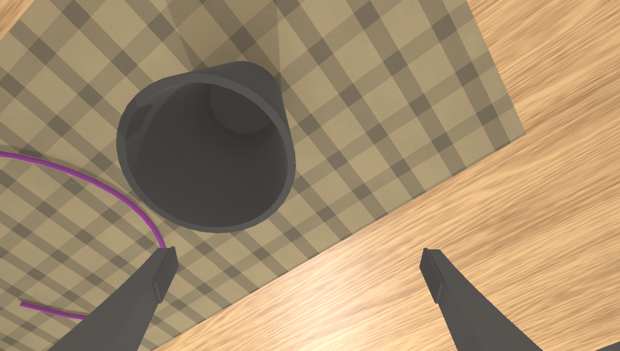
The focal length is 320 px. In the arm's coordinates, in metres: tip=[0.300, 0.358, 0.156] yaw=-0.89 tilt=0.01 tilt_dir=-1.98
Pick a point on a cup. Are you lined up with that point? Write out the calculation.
Cup: pixel (209, 148)
Where the gripper would land: (301, 149)
Gap right in the image ≈ -0.050 m
Gap up in the image ≈ 0.015 m
Image right, in the arm's axes = (cos(yaw), sin(yaw)) = (cos(-0.89), sin(-0.89)) = (0.629, -0.777)
Image up, in the arm's axes = (-sin(yaw), cos(yaw)) = (0.777, 0.629)
Move = gap right · image right + gap up · image up = -0.050 · (0.629, -0.777) + 0.015 · (0.777, 0.629) = (-0.020, 0.048) m
Goal = tip + move = (0.300, 0.358) + (-0.020, 0.048) = (0.280, 0.406) m
Length of the move = √((-0.020)² + 0.048²) = 0.052 m
Lined up (within 0.02 m)? 0.052 ≥ 0.02, so no
